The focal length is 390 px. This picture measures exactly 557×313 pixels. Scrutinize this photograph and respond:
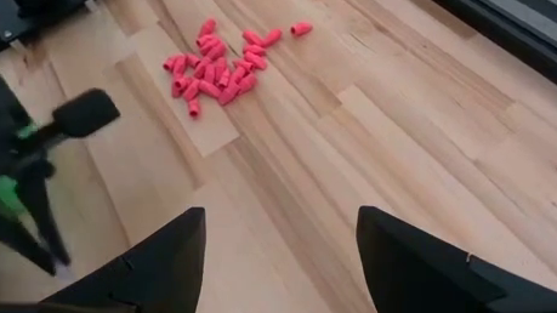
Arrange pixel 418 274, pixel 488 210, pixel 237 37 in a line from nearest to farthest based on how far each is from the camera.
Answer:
pixel 418 274 < pixel 488 210 < pixel 237 37

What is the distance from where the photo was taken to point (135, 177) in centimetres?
36.6

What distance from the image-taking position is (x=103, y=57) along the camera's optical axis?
452mm

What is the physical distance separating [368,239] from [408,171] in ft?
0.832

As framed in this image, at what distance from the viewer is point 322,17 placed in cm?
43.8

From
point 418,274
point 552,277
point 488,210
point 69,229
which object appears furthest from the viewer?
point 69,229

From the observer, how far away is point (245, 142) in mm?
371

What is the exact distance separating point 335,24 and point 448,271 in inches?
15.60

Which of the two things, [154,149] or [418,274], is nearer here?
[418,274]

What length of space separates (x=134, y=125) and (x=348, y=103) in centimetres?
21.8

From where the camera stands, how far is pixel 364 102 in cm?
37.7

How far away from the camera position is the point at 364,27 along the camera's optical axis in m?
0.425

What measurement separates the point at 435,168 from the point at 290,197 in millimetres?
123

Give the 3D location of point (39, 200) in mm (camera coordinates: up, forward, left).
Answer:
(-31, 257, 165)

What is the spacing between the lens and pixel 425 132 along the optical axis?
1.165ft

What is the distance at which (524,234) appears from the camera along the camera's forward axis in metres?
0.305

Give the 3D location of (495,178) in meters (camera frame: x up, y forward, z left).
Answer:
(-0.018, 0.328, -0.174)

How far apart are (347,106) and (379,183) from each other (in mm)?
84

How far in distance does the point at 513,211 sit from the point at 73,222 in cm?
37.3

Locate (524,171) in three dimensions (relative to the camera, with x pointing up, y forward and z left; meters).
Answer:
(-0.012, 0.328, -0.197)

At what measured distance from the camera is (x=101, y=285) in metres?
0.060

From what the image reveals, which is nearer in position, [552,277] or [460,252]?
[460,252]
